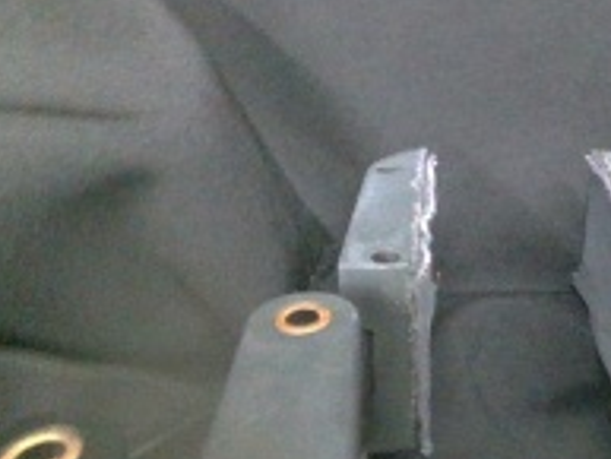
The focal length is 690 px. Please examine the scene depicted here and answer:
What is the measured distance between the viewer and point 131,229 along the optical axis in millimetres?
131

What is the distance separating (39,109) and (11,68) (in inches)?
0.42

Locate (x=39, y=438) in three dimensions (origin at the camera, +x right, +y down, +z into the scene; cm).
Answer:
(-2.1, 1.7, 6.4)

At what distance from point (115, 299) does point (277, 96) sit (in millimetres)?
47

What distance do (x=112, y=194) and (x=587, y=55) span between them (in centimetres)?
9.2

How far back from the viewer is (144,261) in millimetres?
131

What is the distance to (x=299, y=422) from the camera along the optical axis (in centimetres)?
5.8

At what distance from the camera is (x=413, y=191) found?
8.9 cm

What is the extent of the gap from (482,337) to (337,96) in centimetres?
5.3

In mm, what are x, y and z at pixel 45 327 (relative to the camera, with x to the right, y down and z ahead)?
(-43, 16, 129)

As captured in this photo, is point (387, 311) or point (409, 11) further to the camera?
point (409, 11)

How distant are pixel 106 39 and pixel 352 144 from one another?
0.170ft

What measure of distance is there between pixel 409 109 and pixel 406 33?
0.63 inches

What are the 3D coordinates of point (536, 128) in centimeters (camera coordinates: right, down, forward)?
(4.4, -1.9, 12.4)

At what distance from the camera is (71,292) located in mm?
130

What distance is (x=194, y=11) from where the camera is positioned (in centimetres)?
14.4

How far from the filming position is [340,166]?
0.132 meters

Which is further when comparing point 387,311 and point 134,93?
point 134,93

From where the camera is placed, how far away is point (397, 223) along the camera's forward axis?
8.2 centimetres

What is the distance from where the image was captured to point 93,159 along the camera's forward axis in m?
0.127
